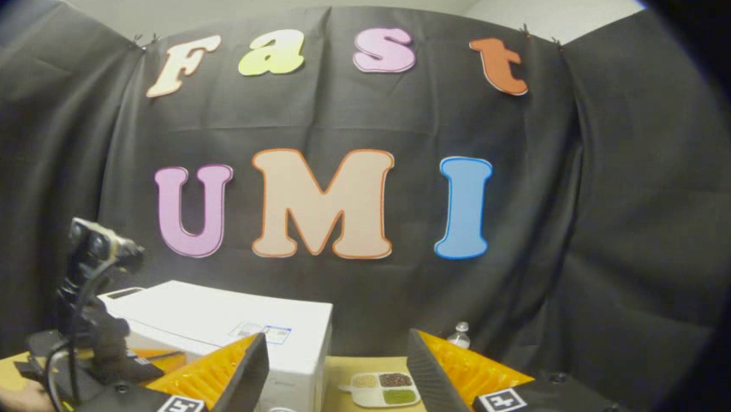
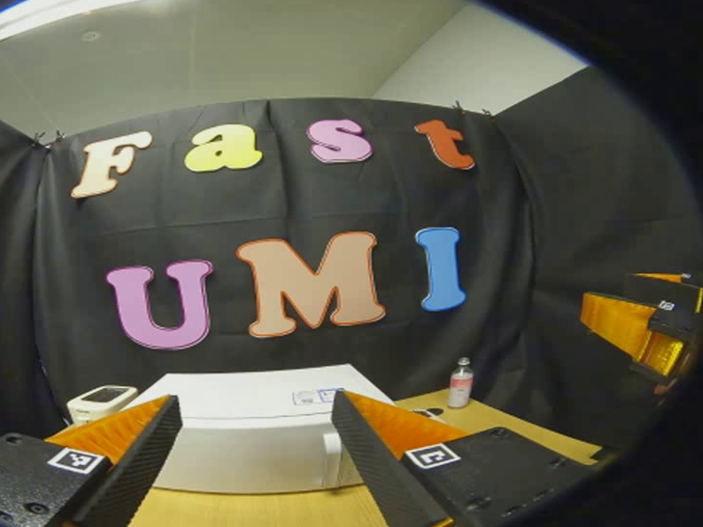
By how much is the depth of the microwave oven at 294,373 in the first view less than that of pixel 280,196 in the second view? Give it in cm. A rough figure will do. 44
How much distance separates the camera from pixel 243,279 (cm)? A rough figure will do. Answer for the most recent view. 68
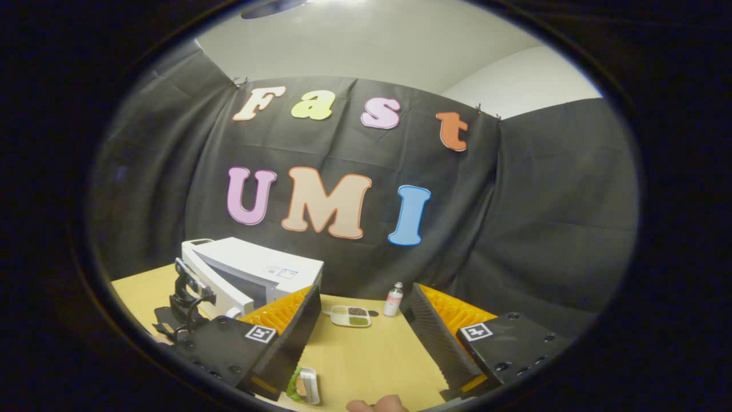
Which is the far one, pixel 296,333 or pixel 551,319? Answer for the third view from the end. pixel 551,319
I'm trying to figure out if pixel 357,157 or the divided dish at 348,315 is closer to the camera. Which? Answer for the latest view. divided dish at 348,315
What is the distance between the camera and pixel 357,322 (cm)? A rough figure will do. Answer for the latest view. 60
